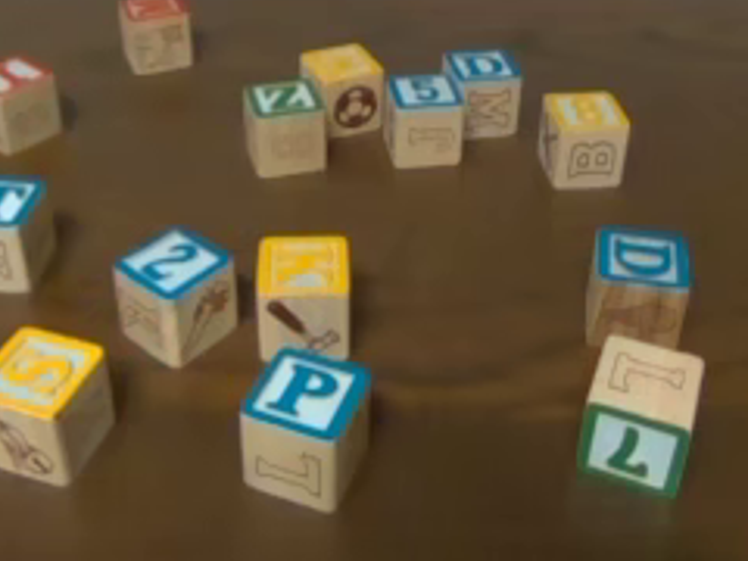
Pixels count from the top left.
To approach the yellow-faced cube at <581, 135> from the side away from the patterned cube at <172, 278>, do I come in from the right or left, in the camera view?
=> right
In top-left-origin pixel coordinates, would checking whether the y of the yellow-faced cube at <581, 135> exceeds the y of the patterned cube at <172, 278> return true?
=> no
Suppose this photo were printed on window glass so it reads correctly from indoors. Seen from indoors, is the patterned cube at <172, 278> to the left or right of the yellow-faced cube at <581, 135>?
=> left
